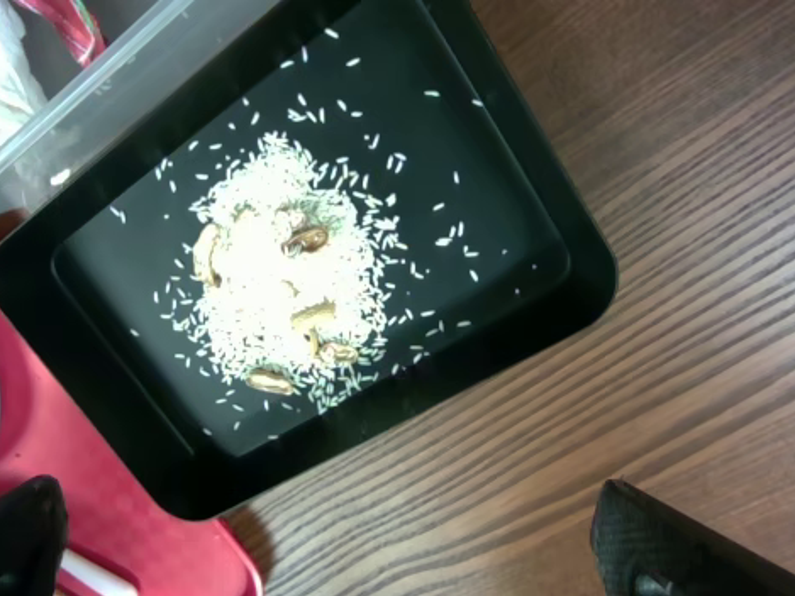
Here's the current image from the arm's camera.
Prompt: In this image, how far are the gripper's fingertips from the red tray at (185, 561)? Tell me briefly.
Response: The fingertips are 32.4 cm from the red tray.

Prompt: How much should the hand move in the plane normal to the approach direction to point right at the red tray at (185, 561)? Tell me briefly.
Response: It's 9.8 cm left and 24.2 cm down.

